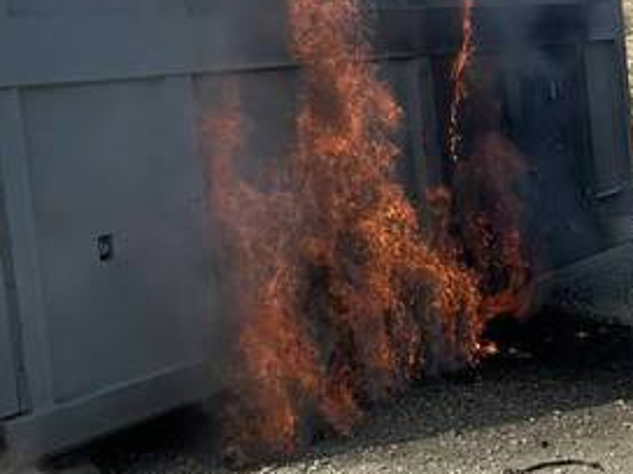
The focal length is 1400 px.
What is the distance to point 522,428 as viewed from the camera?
5734 millimetres

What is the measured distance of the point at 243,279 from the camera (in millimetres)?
5394

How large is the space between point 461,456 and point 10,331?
74.0 inches

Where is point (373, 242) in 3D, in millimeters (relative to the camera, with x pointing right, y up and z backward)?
(236, -22, -5943)

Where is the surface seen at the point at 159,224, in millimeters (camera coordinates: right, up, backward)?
(-565, 45, -5011)

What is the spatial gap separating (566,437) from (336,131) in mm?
1518

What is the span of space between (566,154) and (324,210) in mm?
2568

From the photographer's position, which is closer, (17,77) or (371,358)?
(17,77)

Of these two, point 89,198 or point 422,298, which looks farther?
point 422,298

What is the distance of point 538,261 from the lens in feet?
24.8

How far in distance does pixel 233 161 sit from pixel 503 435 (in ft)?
4.97

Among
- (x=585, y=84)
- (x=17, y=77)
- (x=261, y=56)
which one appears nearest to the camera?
(x=17, y=77)

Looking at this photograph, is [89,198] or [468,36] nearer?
[89,198]

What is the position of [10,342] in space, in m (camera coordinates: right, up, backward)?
(-0.96, -0.33, -4.36)

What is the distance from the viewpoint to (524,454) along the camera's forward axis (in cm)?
541

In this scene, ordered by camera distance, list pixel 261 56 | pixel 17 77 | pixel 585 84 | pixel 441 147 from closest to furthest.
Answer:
pixel 17 77 < pixel 261 56 < pixel 441 147 < pixel 585 84

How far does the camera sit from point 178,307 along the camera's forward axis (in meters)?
5.12

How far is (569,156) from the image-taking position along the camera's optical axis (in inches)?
314

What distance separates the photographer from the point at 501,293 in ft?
23.6

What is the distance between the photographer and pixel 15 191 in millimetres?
4355

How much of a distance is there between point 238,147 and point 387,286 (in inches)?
40.4

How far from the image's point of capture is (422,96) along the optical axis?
6477mm

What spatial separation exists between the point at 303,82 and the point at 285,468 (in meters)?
1.59
